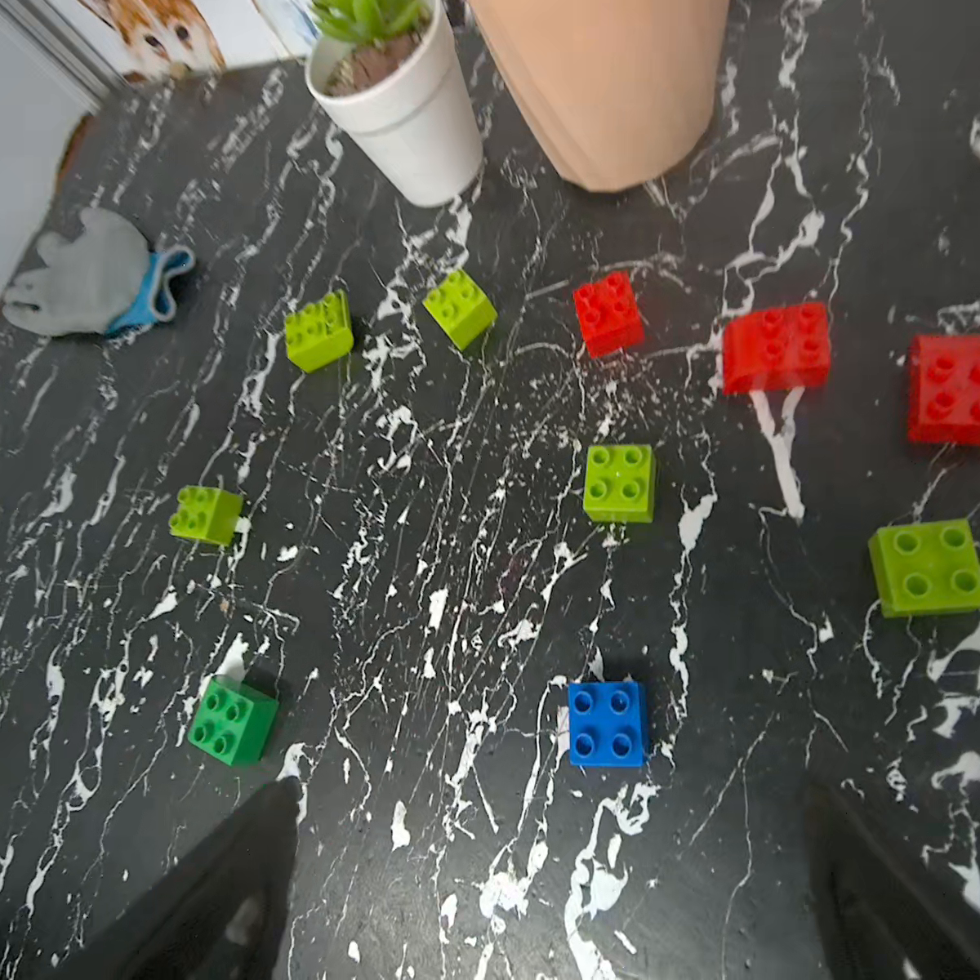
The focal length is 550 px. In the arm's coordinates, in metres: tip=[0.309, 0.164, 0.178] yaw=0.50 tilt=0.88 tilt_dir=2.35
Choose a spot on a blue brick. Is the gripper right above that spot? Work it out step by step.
Blue brick: pixel (608, 723)
Where the gripper would land: (674, 760)
Gap right in the image: about -0.025 m
Gap up in the image: about 0.014 m
Image right, in the arm's axes = (cos(yaw), sin(yaw)) = (cos(0.50), sin(0.50)) = (0.878, 0.479)
Image up, in the arm's axes = (-sin(yaw), cos(yaw)) = (-0.479, 0.878)
Move = gap right * image right + gap up * image up = -0.025 * (0.878, 0.479) + 0.014 * (-0.479, 0.878) = (-0.029, 0.000) m
Target = tip + move = (0.309, 0.164) + (-0.029, 0.000) = (0.280, 0.164) m
Length of the move = sqrt((-0.029)^2 + 0.000^2) = 0.029 m
Lined up (within 0.02 m)? 0.029 >= 0.02, so no
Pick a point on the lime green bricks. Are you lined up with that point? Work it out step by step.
Lime green bricks: pixel (620, 481)
Where the gripper would land: (674, 760)
Gap right in the image: about -0.015 m
Gap up in the image: about 0.116 m
Image right, in the arm's axes = (cos(yaw), sin(yaw)) = (cos(0.50), sin(0.50)) = (0.878, 0.479)
Image up, in the arm's axes = (-sin(yaw), cos(yaw)) = (-0.479, 0.878)
Move = gap right * image right + gap up * image up = -0.015 * (0.878, 0.479) + 0.116 * (-0.479, 0.878) = (-0.069, 0.095) m
Target = tip + move = (0.309, 0.164) + (-0.069, 0.095) = (0.240, 0.259) m
Length of the move = sqrt((-0.069)^2 + 0.095^2) = 0.117 m
Lined up (within 0.02 m)? 0.117 >= 0.02, so no
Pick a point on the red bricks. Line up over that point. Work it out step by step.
Red bricks: pixel (776, 346)
Where the gripper would land: (674, 760)
Gap right in the image: about 0.063 m
Gap up in the image: about 0.169 m
Image right, in the arm's axes = (cos(yaw), sin(yaw)) = (cos(0.50), sin(0.50)) = (0.878, 0.479)
Image up, in the arm's axes = (-sin(yaw), cos(yaw)) = (-0.479, 0.878)
Move = gap right * image right + gap up * image up = 0.063 * (0.878, 0.479) + 0.169 * (-0.479, 0.878) = (-0.026, 0.179) m
Target = tip + move = (0.309, 0.164) + (-0.026, 0.179) = (0.283, 0.343) m
Length of the move = sqrt((-0.026)^2 + 0.179^2) = 0.181 m
Lined up already (within 0.02 m)? 0.181 >= 0.02, so no
